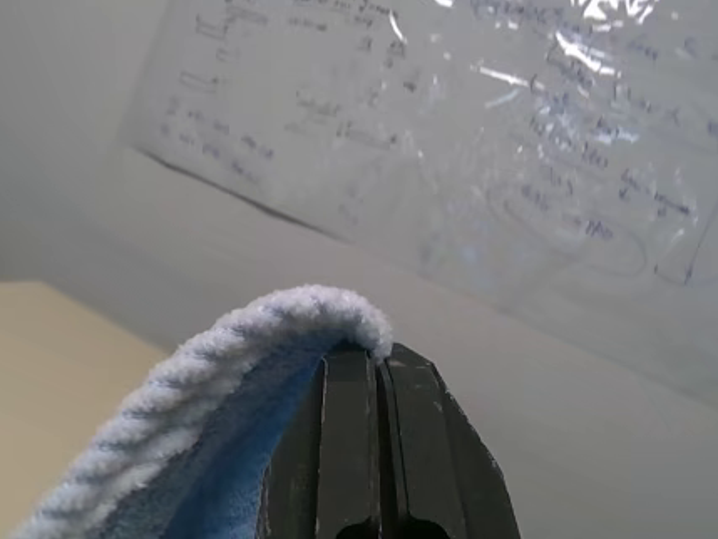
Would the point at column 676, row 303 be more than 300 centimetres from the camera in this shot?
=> No
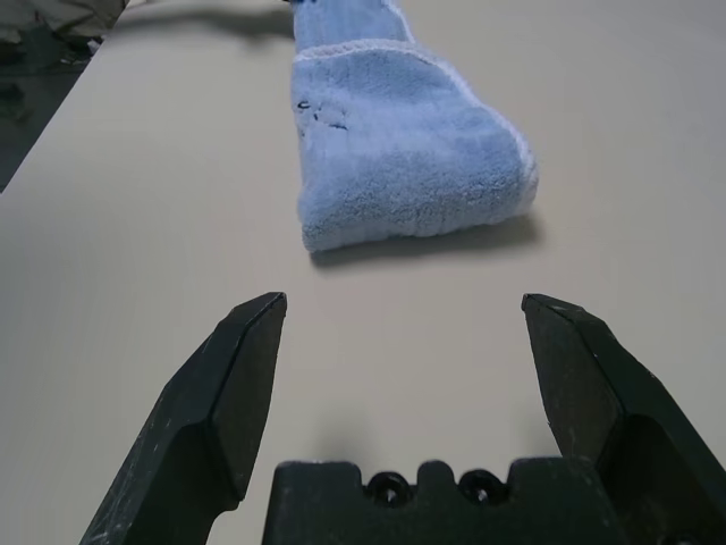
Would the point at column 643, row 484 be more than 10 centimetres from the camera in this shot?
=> No
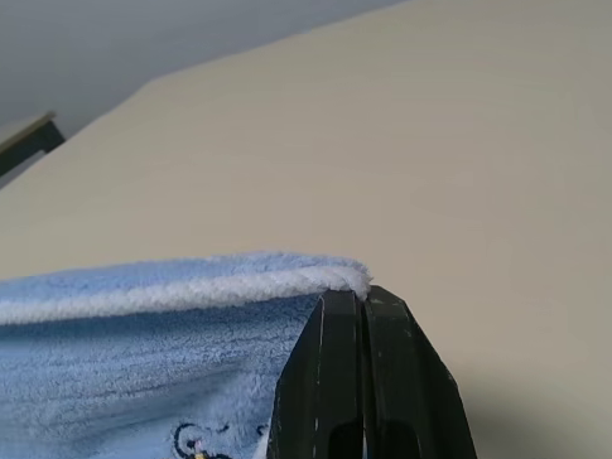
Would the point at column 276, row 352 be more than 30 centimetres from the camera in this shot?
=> No
